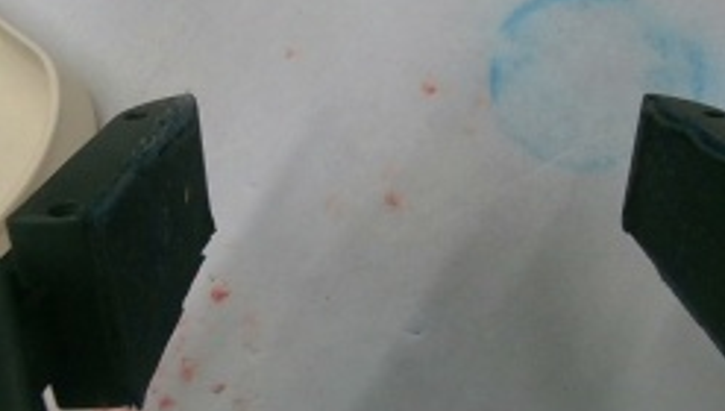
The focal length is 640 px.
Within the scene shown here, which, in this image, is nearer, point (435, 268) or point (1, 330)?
point (1, 330)

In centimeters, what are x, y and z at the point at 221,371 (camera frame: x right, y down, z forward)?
(-3.1, 3.7, 14.4)

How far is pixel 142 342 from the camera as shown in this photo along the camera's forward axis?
0.283 ft

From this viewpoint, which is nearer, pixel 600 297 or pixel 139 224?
pixel 139 224

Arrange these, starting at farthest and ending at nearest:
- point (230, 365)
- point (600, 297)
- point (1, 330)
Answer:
point (230, 365)
point (600, 297)
point (1, 330)

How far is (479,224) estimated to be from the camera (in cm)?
13.7

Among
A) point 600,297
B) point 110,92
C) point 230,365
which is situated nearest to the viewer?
point 600,297

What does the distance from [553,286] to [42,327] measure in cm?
9.1

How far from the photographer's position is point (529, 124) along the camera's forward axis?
0.141 meters

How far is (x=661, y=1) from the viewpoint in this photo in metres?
0.141

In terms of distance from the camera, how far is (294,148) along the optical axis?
0.159 metres

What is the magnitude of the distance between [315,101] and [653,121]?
96 millimetres

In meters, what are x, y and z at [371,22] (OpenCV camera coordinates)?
(0.002, -0.048, 0.166)

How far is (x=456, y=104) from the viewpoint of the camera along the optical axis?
0.488 feet

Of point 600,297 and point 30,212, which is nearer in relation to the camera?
point 30,212

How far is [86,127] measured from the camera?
6.80 inches

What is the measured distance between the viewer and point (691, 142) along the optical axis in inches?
2.92

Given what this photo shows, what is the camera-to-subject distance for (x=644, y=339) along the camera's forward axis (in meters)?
0.119

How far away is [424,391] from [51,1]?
0.178 metres

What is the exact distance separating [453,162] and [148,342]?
80 mm

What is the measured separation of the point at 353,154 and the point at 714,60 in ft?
0.270

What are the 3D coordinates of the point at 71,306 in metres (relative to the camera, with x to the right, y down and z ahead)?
(-0.034, 0.012, 0.077)

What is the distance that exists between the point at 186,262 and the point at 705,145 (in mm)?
75
